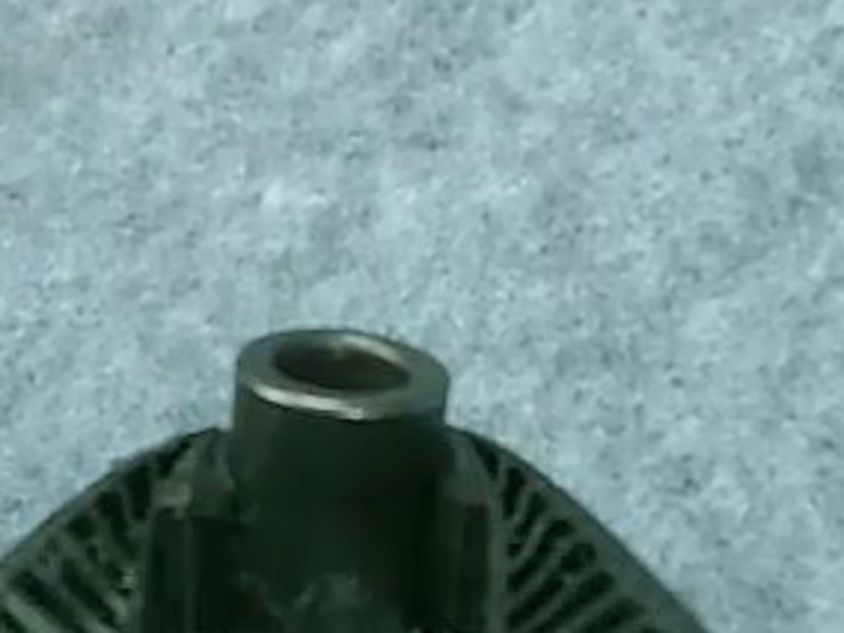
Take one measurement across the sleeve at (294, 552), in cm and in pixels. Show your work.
True span: about 2.5 cm
Endpoints: (176, 552), (482, 552)
Span in the image = 482 - 176 = 306 px
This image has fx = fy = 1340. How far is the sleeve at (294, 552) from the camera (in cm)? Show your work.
Depth = focal length * true span / span in the image = 1340 * 2.5 / 306 = 10.9 cm
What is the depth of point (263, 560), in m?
0.11
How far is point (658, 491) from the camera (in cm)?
15.2
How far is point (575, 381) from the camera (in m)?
0.16
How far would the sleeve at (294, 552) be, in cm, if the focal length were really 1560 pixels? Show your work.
Depth = focal length * true span / span in the image = 1560 * 2.5 / 306 = 12.7 cm
